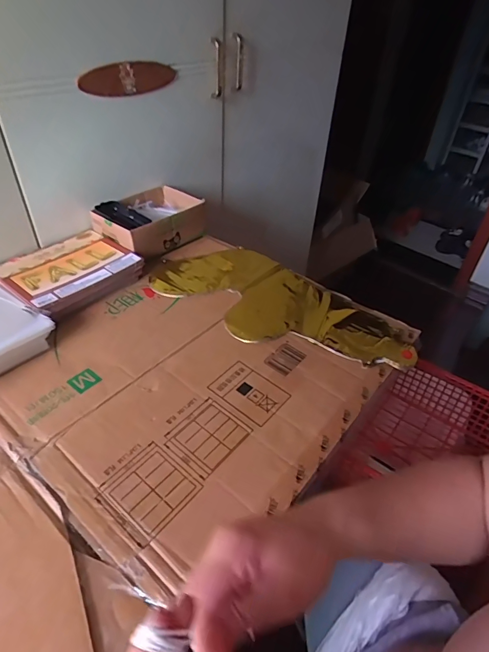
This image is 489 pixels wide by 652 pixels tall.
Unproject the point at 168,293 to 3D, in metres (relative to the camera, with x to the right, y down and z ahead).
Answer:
(-0.129, -0.055, 0.678)

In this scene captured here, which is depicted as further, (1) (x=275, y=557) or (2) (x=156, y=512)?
(2) (x=156, y=512)

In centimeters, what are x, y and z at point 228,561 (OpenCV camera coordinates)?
(-1.0, 14.3, 24.4)

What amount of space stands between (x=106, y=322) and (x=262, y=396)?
27.4 cm

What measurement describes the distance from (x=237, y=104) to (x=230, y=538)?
3.161 ft

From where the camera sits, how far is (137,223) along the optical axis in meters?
0.77

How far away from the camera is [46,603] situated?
337mm

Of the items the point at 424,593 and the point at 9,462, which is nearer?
the point at 9,462

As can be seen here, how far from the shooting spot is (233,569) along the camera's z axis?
24.1 centimetres

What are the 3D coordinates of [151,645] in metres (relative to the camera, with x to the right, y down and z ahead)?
(-0.041, 0.140, 0.176)

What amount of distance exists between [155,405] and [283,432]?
160 millimetres

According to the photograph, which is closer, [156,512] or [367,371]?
[156,512]

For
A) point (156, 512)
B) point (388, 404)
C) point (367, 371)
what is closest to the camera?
point (156, 512)

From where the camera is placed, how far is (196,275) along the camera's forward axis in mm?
716

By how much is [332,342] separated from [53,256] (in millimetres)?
495

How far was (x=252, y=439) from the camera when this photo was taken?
476mm

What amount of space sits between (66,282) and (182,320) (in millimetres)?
199

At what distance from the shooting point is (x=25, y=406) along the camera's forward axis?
49.4 cm

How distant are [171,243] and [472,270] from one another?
91.55 inches

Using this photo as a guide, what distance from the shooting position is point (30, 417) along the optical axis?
0.48 metres

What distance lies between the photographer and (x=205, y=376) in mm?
541

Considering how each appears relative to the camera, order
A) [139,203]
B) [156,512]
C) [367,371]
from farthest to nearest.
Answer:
[139,203]
[367,371]
[156,512]

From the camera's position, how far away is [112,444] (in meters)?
0.46
